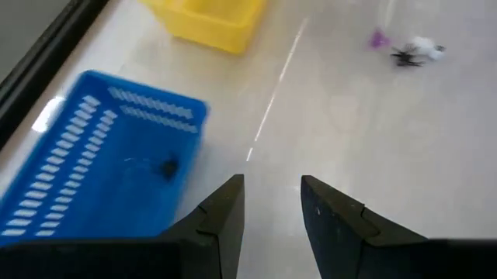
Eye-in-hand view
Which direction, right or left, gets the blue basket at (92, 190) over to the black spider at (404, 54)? right
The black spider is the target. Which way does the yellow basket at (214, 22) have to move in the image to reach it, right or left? right
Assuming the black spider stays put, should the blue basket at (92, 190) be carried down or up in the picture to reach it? up
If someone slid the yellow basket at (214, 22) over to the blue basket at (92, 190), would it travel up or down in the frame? down
